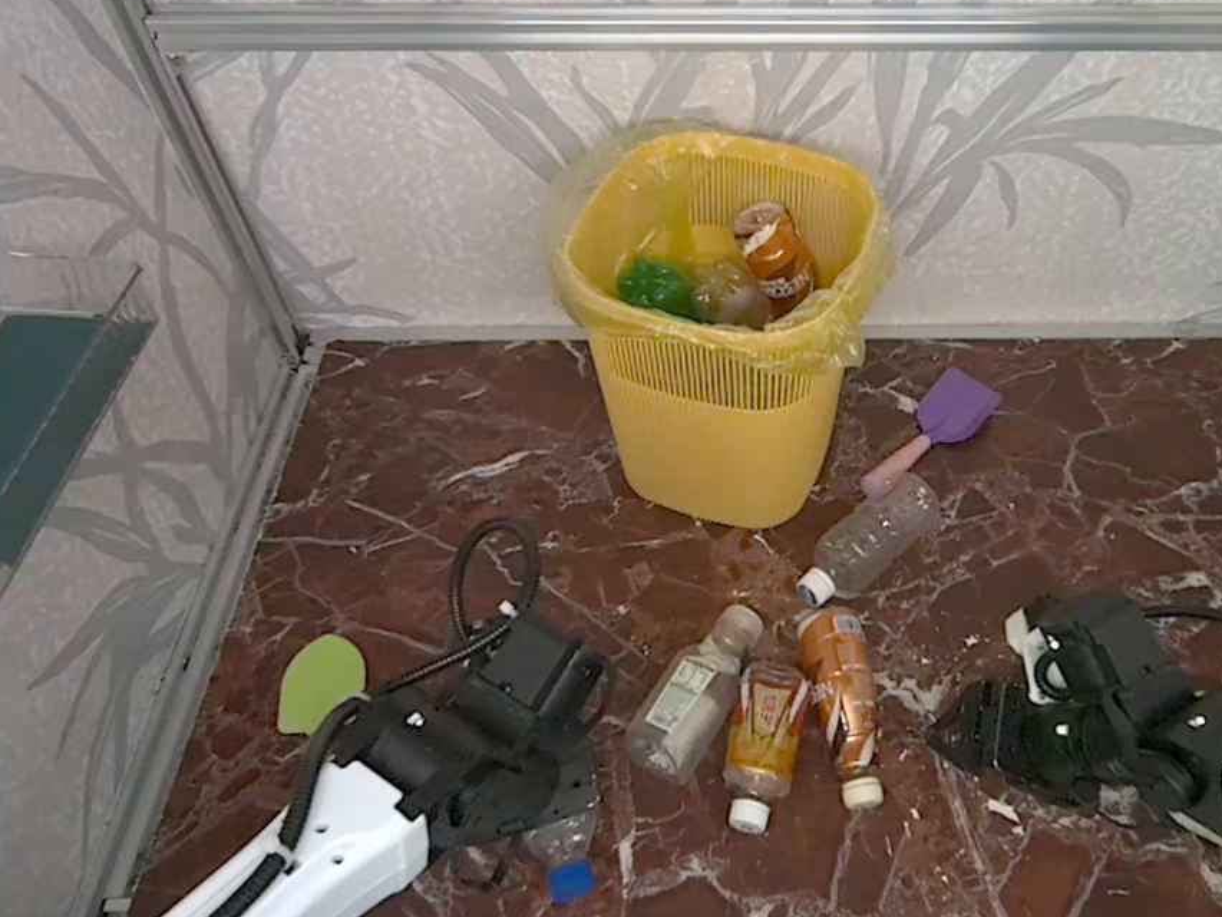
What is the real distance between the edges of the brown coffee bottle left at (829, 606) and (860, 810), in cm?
16.9
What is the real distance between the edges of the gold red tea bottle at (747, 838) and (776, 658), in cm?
14.5
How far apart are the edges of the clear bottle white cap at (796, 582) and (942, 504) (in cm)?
16.7
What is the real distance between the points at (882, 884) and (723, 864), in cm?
12.9
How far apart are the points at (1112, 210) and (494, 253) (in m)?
0.694
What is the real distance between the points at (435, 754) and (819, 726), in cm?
42.6
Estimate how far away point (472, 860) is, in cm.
85.9
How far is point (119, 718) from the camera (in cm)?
95.3
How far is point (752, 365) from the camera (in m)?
0.857
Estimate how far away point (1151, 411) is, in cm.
118.0
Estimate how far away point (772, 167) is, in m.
0.999
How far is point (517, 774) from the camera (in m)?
0.597
